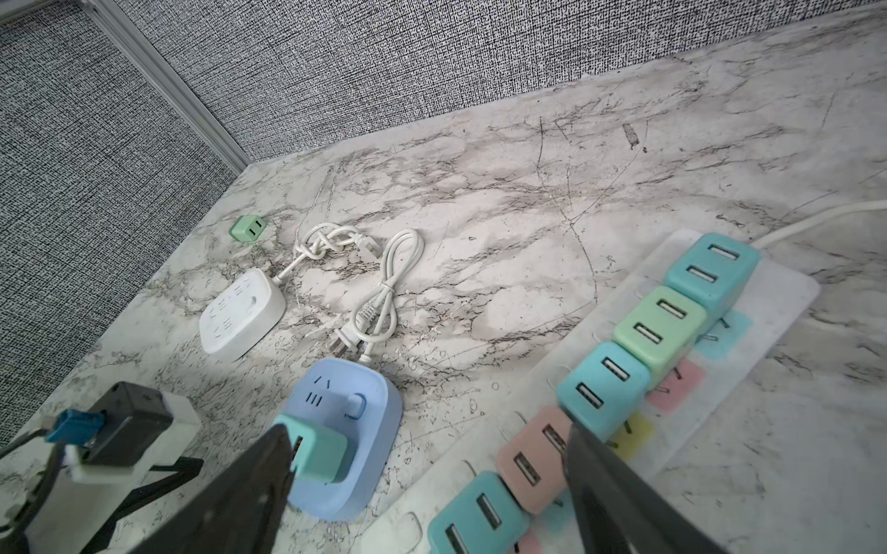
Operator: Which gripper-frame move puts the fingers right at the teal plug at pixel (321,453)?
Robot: Roughly 70 mm to the left, 94 mm down and 62 mm forward.
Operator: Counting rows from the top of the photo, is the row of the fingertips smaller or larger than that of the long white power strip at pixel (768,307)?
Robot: The row number is larger for the fingertips.
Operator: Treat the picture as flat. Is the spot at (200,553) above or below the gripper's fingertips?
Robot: In the picture, the spot at (200,553) is below the gripper's fingertips.
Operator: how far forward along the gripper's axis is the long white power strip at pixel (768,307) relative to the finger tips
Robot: 93 mm or so.
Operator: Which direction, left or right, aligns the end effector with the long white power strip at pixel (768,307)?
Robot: It's right for the long white power strip at pixel (768,307).
